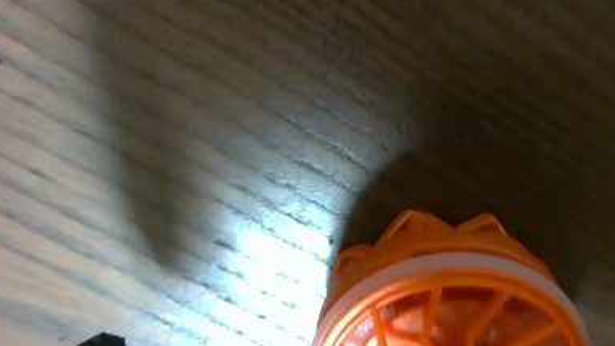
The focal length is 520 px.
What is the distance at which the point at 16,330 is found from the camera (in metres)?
0.127

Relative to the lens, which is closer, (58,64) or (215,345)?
(58,64)

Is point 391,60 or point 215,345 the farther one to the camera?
point 215,345

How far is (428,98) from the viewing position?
9.6 centimetres

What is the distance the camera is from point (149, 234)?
0.373ft

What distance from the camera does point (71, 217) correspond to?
4.48 inches

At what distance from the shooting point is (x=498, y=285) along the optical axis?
0.083m

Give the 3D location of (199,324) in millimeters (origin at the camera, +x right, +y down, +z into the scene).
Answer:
(-24, 34, 121)

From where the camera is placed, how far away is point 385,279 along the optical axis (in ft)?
0.286

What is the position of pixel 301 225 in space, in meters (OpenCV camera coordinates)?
(-0.001, 0.011, 0.109)

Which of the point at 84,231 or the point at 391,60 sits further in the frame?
the point at 84,231

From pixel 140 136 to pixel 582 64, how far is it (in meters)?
0.085

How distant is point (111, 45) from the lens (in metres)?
0.099

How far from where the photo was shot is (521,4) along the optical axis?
8.7cm

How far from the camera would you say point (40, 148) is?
108 millimetres

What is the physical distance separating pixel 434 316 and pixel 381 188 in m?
0.028

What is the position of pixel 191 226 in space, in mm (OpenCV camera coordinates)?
(-24, 11, 112)

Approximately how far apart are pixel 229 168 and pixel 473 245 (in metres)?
0.049

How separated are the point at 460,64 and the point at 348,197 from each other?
1.34 inches

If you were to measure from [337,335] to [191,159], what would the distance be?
1.75 inches
